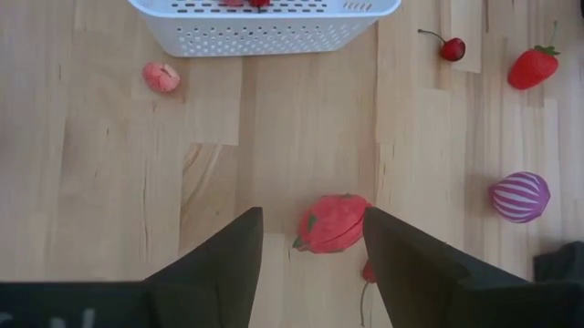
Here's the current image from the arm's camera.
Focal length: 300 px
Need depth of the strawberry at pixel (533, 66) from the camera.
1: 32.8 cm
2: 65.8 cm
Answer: 1: 32.8 cm
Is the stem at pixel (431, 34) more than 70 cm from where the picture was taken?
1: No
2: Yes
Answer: 1: No
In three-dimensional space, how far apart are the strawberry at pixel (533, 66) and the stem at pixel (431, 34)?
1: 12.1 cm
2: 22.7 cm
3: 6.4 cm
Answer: 1: 12.1 cm
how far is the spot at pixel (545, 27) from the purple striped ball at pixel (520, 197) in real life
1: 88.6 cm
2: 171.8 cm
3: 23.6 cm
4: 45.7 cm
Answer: 3: 23.6 cm
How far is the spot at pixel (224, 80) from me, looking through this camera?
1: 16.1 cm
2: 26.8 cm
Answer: 2: 26.8 cm
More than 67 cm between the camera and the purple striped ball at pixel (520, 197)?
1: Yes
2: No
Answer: 2: No
